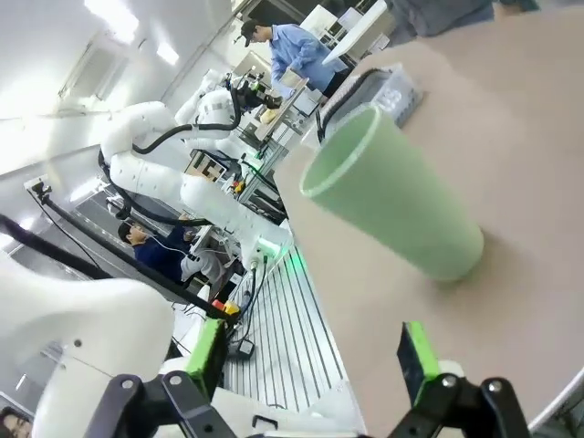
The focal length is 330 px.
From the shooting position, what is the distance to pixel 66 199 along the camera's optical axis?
153.18 inches

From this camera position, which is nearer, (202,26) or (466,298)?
(466,298)

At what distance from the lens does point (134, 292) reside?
0.360 metres

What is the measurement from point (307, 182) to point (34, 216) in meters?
4.275

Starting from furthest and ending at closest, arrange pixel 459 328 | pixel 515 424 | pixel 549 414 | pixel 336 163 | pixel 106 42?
1. pixel 106 42
2. pixel 336 163
3. pixel 459 328
4. pixel 549 414
5. pixel 515 424

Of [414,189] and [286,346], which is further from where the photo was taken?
[286,346]

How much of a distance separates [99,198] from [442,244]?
210.35 inches

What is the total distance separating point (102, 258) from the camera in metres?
3.669

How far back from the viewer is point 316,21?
4.016m

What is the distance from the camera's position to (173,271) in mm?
2902

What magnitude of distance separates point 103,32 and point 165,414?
3.198 m

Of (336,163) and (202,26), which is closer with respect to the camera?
(336,163)

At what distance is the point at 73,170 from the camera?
3.600 meters

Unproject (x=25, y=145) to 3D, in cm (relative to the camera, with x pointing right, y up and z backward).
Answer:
(-238.7, 73.0, -219.4)

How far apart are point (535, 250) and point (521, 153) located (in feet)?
0.389

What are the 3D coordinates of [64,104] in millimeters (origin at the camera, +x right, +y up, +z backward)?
(-2124, 1144, -2409)

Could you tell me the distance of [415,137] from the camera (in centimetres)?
48.4

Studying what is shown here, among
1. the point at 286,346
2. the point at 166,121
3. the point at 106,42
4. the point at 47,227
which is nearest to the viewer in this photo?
the point at 286,346

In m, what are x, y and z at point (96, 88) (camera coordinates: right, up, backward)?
(-2.011, 1.428, -2.762)

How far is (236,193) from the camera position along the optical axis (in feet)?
8.646

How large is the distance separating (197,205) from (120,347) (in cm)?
69.6

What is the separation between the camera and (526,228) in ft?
0.754

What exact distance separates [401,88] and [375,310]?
1.297ft
